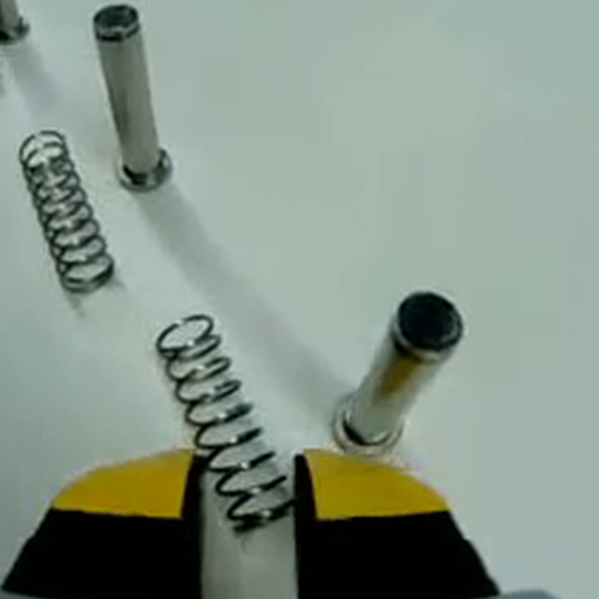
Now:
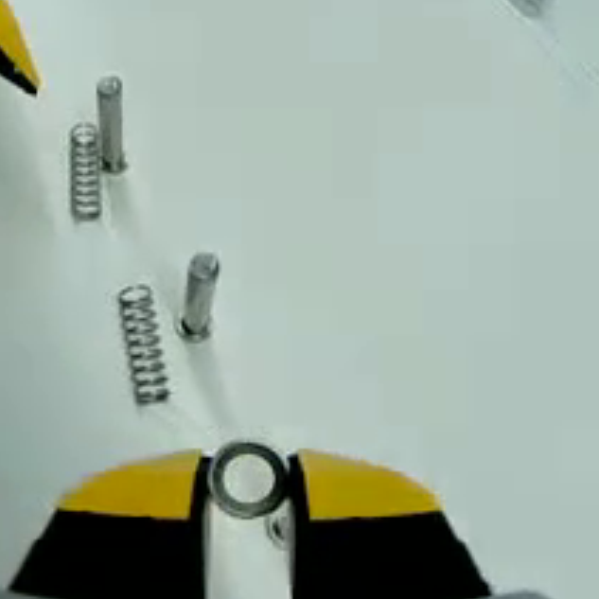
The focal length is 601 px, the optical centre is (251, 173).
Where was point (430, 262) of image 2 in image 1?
[438, 43]
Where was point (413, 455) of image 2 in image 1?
[515, 271]
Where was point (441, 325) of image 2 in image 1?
[482, 105]
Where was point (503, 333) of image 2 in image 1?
[564, 102]
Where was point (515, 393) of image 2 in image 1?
out of view
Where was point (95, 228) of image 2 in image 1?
out of view
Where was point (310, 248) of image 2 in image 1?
[279, 56]
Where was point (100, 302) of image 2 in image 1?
[6, 180]
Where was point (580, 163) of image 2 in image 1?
out of view
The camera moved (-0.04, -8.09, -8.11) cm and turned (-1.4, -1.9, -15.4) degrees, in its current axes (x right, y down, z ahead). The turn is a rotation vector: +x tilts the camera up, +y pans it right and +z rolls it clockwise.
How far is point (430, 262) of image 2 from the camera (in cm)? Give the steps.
In image 1: (438, 43)
Lens distortion: too large to triangulate
Estimated depth ≈ 30.3 cm
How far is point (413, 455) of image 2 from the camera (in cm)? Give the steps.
In image 1: (515, 271)
Lens distortion: too large to triangulate
Estimated depth ≈ 23.9 cm
